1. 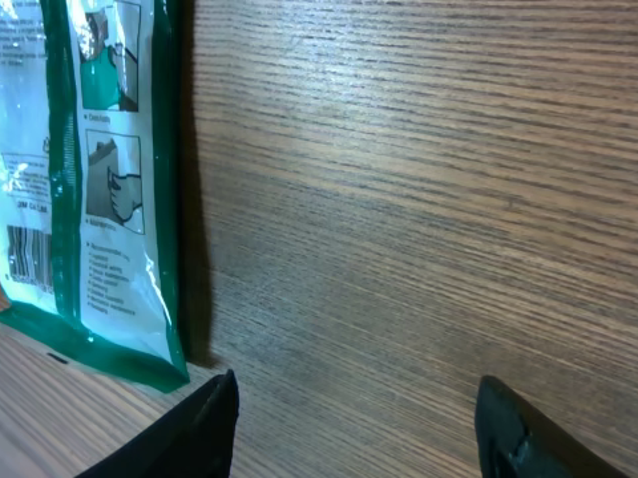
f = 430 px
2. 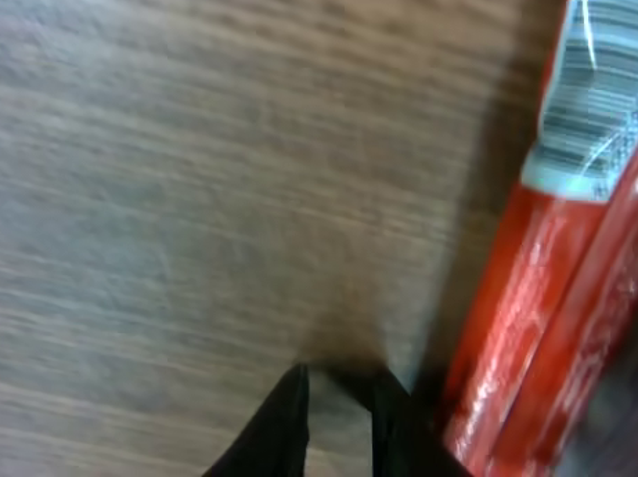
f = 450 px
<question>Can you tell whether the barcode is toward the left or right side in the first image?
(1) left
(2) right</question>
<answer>1</answer>
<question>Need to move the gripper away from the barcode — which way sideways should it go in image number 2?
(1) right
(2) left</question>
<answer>2</answer>
